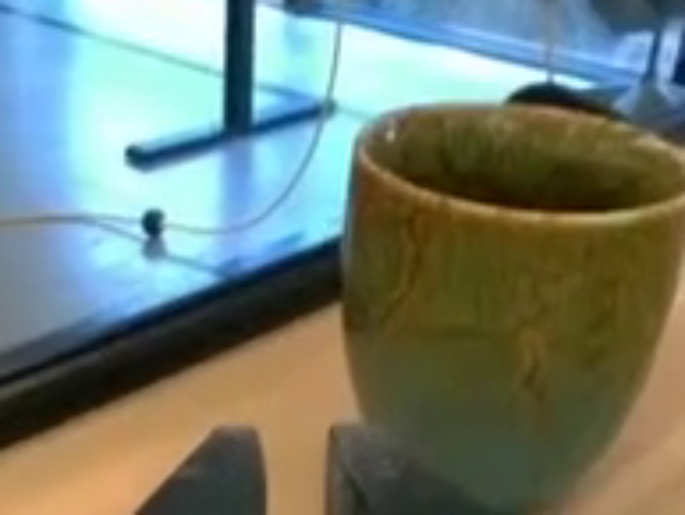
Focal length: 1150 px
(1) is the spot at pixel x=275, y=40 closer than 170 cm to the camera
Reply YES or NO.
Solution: NO.
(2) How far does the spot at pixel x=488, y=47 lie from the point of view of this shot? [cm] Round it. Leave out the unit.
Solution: 402
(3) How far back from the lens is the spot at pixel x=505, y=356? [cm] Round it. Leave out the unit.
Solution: 33
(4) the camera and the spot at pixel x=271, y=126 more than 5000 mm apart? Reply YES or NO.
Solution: NO.
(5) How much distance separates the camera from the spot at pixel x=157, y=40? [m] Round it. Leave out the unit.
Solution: 4.47
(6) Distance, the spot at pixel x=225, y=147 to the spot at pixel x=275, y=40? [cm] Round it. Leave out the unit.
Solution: 90
